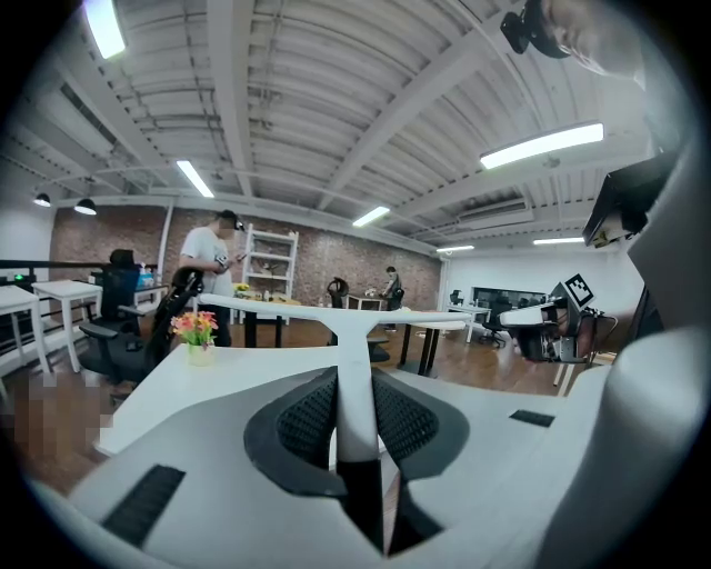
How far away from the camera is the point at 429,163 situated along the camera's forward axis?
2.130 metres

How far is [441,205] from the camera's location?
2.809 m

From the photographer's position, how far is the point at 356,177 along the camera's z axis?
2810mm

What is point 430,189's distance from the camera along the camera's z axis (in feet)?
9.323

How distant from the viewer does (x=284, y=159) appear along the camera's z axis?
230.2 centimetres

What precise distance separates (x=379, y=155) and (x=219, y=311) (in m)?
2.787

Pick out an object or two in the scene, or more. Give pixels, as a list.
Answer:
- squeegee (342, 323)

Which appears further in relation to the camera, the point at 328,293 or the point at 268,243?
the point at 328,293

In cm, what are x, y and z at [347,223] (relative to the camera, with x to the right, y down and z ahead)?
(-21.1, -165.7, 457.5)

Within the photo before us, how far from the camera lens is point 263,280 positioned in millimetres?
3666

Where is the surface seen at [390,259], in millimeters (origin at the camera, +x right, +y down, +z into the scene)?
(1160, -744, 5310)

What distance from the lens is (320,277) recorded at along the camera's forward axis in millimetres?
4289

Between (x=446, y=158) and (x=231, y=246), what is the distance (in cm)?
439.0

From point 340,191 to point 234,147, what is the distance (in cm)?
226.6

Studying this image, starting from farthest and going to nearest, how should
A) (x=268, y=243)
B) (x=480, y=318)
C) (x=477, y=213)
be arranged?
(x=480, y=318) → (x=268, y=243) → (x=477, y=213)

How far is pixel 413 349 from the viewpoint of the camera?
2866 mm

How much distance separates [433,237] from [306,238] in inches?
159.39

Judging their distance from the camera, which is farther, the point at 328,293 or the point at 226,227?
the point at 328,293
